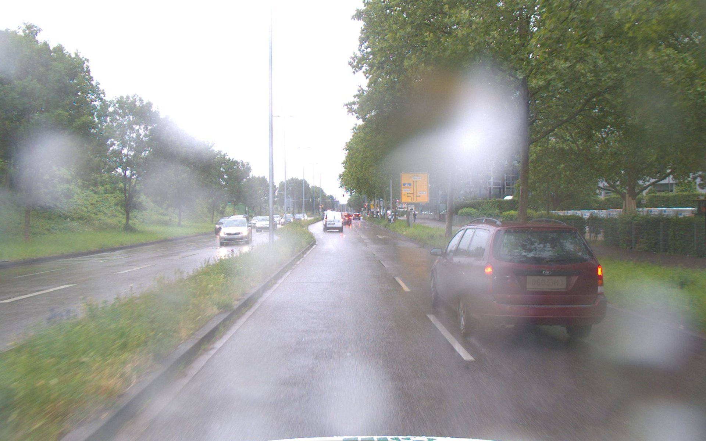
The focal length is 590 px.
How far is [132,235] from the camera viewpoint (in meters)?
39.9

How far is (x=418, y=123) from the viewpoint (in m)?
33.1

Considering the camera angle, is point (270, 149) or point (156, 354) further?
point (270, 149)

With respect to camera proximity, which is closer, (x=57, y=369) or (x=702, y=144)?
(x=57, y=369)

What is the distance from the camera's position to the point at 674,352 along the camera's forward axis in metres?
6.82

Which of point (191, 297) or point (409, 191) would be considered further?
point (409, 191)

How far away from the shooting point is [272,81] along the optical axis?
2090 cm

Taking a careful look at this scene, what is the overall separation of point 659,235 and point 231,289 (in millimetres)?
22367

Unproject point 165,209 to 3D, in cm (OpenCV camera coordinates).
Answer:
(-2330, -85, 7161)

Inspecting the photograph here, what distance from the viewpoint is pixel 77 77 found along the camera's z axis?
3069cm

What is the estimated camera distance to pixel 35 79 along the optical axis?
31.0m

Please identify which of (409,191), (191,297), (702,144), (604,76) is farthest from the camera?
(409,191)

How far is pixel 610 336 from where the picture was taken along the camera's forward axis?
22.2 ft

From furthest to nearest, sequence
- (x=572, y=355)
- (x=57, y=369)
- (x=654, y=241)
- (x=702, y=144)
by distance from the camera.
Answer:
(x=654, y=241), (x=702, y=144), (x=572, y=355), (x=57, y=369)

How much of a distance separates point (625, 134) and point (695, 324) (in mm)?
14652

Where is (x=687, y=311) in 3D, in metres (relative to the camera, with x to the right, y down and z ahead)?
(4.46, 1.23, 8.07)

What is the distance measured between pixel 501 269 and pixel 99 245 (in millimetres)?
28989

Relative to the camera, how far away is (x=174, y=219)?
66930mm

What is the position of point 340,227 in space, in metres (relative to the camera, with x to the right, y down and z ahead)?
(-1.69, 0.96, 55.25)

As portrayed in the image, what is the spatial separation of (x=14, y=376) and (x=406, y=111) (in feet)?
103

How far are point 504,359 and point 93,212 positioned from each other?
53551 millimetres

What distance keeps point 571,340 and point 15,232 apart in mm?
35937

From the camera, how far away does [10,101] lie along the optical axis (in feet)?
94.8
